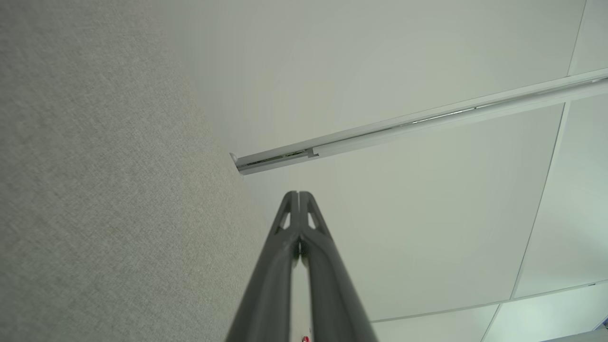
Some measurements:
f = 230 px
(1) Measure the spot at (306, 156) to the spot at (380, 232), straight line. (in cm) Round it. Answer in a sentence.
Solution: The real-world distance between the spot at (306, 156) and the spot at (380, 232) is approximately 45 centimeters.
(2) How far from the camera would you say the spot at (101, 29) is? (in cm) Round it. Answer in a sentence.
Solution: Looking through the camera, the spot at (101, 29) is about 19 centimeters away.
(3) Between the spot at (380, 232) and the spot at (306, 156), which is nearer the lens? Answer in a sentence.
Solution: In the comparison between the spot at (306, 156) and the spot at (380, 232), the closer to the camera is the spot at (306, 156).
